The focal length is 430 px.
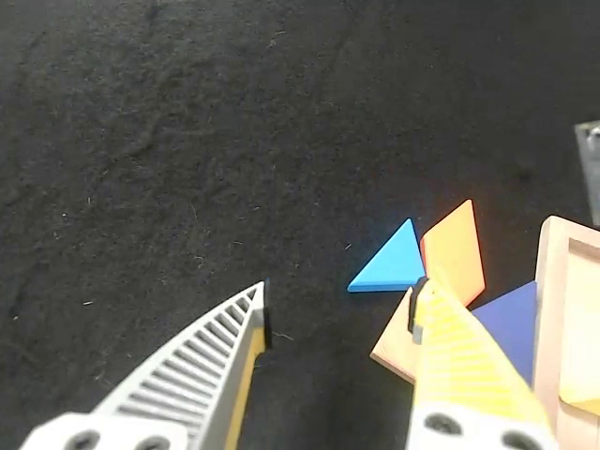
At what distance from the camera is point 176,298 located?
18.1 centimetres

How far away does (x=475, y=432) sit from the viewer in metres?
0.07

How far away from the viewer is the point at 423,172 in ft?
0.74

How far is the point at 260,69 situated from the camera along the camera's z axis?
255 millimetres

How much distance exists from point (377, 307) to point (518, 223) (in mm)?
90

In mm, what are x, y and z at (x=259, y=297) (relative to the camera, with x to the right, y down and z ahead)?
(-9, 22, 121)

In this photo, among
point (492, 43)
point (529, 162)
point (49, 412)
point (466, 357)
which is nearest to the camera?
point (466, 357)

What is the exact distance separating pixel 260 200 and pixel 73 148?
9.8cm

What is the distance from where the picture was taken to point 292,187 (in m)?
0.21

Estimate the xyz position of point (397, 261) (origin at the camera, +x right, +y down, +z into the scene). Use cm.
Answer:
(4.8, 1.8, 18.8)

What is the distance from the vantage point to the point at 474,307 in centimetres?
19.2

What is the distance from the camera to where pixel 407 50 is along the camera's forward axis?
27.4cm

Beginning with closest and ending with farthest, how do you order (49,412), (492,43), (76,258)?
(49,412) → (76,258) → (492,43)

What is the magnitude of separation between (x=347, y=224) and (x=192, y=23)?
16.6 cm

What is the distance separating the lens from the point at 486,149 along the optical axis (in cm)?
23.7

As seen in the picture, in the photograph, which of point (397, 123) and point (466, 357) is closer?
point (466, 357)

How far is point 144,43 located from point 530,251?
0.24 meters

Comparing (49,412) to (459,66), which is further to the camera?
(459,66)

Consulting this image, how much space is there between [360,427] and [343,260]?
0.07 m

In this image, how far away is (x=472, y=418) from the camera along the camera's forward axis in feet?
0.24

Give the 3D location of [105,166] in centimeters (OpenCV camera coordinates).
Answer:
(-9.1, -2.7, 21.2)

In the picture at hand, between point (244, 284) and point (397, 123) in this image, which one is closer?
point (244, 284)

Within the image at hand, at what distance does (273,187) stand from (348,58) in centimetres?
10.9
